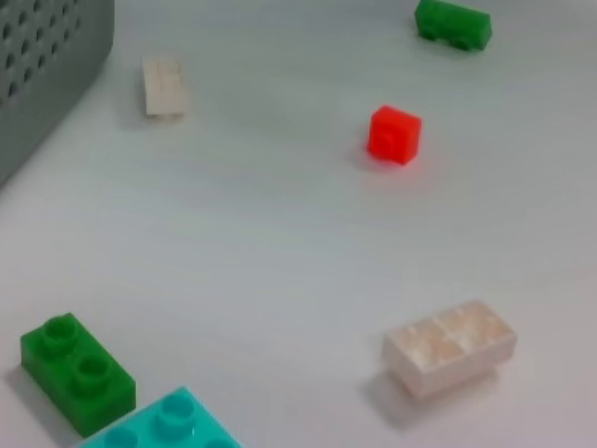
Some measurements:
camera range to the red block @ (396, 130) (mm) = 333
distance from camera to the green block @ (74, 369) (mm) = 236
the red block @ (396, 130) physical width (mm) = 18
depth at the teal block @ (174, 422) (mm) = 214
